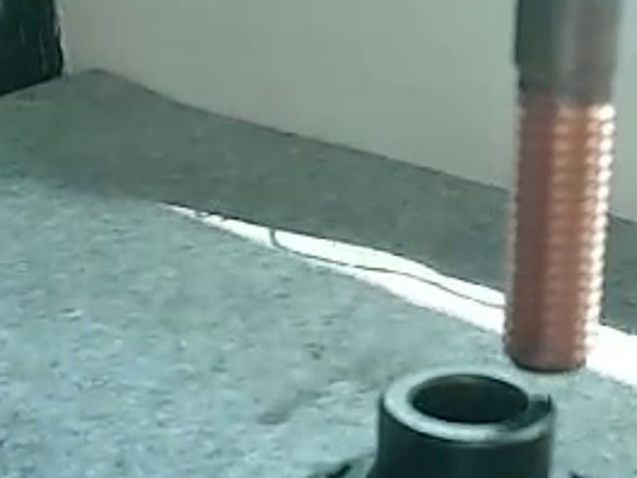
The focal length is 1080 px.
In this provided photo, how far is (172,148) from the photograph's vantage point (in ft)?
2.17

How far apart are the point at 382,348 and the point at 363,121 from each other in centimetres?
23.2

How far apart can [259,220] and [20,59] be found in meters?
0.32

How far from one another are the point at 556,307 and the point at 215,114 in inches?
24.45

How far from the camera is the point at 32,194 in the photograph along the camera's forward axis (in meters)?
0.61

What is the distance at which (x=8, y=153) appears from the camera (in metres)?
0.67

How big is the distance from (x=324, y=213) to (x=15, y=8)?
1.096 feet

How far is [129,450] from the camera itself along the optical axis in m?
0.39

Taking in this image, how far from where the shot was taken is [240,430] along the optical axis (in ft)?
1.28

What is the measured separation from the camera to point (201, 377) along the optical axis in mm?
427

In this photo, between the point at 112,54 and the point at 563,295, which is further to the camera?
the point at 112,54

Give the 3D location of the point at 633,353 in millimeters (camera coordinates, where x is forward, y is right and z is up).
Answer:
(416, 123, -45)

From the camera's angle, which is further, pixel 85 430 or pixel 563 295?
pixel 85 430

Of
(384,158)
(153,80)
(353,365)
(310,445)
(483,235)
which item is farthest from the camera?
(153,80)

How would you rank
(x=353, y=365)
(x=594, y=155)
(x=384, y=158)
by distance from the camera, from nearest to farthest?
1. (x=594, y=155)
2. (x=353, y=365)
3. (x=384, y=158)

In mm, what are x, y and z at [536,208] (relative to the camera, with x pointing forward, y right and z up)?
(100, 20, 3)

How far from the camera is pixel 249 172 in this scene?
62.1 centimetres

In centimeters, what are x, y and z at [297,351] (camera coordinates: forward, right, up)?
(43.8, -0.8, -4.5)

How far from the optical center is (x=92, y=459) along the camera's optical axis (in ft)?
1.26

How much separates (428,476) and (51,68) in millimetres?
738

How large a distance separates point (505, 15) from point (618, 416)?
0.796ft

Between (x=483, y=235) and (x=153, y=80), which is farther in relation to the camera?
(x=153, y=80)

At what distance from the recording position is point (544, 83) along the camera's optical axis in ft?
0.32
